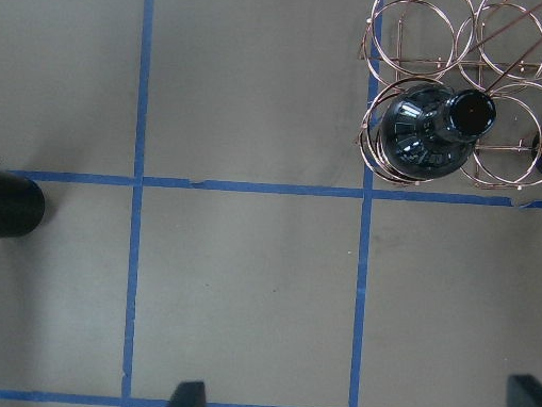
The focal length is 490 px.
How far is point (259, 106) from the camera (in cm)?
52.3
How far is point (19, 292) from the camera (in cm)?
52.8
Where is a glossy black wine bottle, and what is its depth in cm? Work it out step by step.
Position in the image: (428, 147)
Endpoints: (395, 98), (470, 154)
Size in pixels = sqrt((470 - 395)**2 + (154 - 98)**2) = 94 px
Actual size ~ 6.9 cm
Depth = focal length * actual size / size in pixels = 490 * 6.9 / 94 = 36.0 cm
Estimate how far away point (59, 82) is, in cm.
52.2
